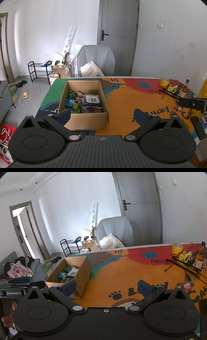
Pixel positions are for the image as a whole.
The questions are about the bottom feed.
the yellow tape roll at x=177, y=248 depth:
0.46 m.
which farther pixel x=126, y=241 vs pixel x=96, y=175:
Pixel x=96, y=175.
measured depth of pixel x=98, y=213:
1.99 m.
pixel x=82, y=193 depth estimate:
1.80 m.
